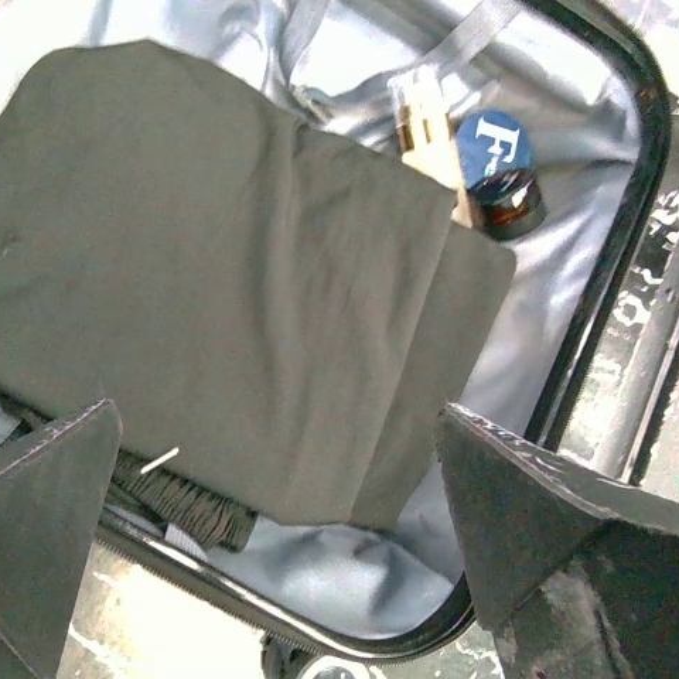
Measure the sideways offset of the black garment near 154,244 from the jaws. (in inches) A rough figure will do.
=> 3 in left.
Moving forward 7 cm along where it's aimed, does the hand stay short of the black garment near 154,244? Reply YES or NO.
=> YES.
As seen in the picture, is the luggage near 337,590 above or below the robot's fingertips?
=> Below.
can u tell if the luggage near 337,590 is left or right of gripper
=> Right.
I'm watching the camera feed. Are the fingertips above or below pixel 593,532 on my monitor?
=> Above.
